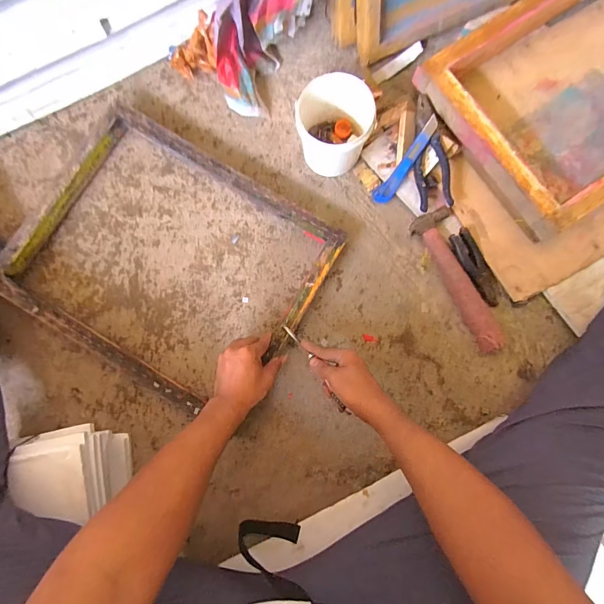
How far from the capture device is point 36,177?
25.54 inches

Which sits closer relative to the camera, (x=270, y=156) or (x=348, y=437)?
(x=348, y=437)

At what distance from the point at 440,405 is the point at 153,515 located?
0.467 m

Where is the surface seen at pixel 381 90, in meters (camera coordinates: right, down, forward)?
(0.149, -0.398, 0.664)

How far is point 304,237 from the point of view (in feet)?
2.132

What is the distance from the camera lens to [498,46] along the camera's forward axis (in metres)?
0.616

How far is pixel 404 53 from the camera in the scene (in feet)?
2.177

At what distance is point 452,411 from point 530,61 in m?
0.655

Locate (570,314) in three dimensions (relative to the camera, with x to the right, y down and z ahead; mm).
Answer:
(458, 20, 606)

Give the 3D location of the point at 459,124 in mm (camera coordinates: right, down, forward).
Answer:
(265, -298, 592)

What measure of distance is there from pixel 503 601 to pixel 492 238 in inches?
20.38

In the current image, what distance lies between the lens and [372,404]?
17.95 inches

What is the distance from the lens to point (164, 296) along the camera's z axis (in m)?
0.633

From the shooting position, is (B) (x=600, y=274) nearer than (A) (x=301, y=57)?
Yes

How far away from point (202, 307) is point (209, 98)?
40.3 centimetres

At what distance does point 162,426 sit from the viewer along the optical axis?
601 mm

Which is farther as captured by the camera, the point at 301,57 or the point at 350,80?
the point at 301,57

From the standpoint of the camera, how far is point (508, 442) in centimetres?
46.2

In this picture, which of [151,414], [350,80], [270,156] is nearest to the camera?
[350,80]

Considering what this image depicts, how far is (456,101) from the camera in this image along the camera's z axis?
58.1cm

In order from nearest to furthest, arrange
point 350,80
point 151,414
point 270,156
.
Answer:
1. point 350,80
2. point 151,414
3. point 270,156

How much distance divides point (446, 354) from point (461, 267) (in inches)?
5.97

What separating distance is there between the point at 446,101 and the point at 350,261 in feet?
1.002
